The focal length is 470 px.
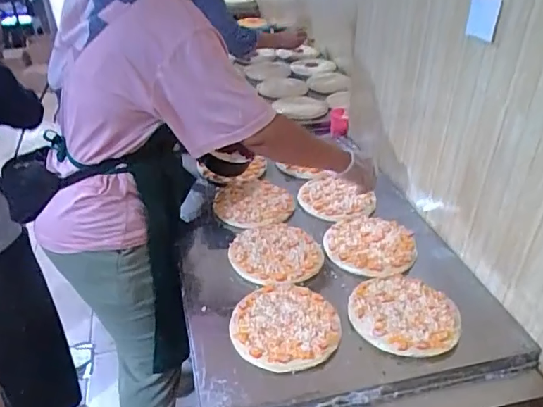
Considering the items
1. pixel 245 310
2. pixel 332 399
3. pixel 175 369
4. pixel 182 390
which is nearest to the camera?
pixel 332 399

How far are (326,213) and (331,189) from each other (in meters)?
0.093

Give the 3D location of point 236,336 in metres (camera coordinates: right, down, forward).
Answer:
(-0.061, 0.236, 0.838)

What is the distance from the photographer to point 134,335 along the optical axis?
3.520ft

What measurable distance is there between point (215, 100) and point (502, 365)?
27.67 inches

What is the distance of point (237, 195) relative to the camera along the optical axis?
4.031ft

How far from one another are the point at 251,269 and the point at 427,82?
617mm

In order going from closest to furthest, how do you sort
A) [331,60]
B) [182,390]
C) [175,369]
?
[175,369] < [182,390] < [331,60]

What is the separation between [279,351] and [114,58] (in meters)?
0.595

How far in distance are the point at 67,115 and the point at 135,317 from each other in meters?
0.461

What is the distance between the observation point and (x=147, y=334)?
3.506 feet

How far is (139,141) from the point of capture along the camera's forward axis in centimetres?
96.3

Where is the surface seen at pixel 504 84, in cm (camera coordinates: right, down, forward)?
(45.7, -23.4, 94.9)

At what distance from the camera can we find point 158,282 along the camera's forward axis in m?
1.025

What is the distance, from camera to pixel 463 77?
1039mm

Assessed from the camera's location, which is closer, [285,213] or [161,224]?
[161,224]

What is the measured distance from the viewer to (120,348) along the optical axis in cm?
110.3

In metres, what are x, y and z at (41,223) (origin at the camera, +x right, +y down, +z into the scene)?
(-0.470, 0.041, 0.950)

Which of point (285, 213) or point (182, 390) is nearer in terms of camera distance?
point (285, 213)

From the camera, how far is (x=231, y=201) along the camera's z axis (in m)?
1.233

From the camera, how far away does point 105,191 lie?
92.8cm

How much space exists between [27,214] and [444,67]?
985mm

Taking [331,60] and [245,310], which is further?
[331,60]
